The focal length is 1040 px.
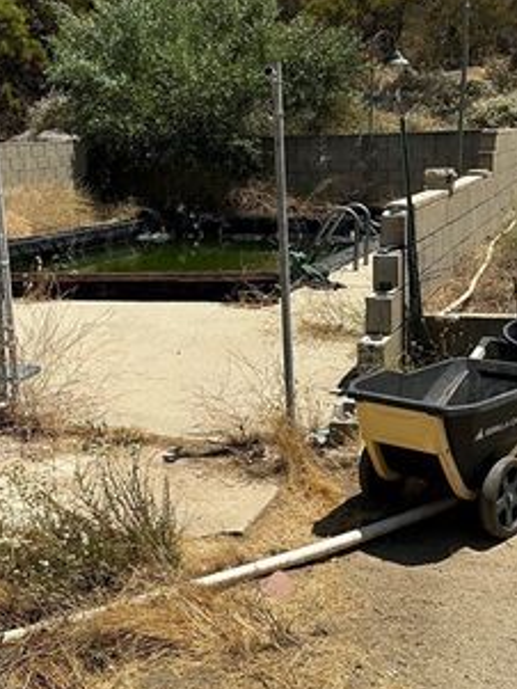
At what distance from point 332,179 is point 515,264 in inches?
364

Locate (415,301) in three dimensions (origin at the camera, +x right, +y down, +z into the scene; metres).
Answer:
(0.92, -0.26, 6.16)

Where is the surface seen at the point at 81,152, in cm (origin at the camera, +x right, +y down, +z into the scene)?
(-308, -334, 1772)

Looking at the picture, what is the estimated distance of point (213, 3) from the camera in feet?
58.9

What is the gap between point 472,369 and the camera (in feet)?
15.6

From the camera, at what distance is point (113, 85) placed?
17118 millimetres

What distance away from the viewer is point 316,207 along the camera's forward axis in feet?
55.4

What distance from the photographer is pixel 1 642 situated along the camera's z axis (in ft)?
10.6

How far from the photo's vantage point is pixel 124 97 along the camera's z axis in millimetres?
17146

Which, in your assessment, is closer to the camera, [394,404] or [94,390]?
[394,404]

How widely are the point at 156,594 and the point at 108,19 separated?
15805 millimetres

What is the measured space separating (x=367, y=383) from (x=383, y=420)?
25 cm

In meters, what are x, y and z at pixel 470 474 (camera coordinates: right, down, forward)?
(0.80, 0.49, 4.05)

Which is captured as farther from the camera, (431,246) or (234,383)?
(431,246)

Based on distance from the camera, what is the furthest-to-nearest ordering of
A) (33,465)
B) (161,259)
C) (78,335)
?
1. (161,259)
2. (78,335)
3. (33,465)

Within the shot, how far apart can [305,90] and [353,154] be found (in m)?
1.77

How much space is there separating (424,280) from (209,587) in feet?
15.7

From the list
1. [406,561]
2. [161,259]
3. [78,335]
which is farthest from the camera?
[161,259]

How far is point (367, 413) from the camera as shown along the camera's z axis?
4099mm

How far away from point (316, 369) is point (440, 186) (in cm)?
329

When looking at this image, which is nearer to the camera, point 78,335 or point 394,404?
point 394,404

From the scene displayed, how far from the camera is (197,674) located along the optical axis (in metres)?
3.19

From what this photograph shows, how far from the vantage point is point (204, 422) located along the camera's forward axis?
5593mm
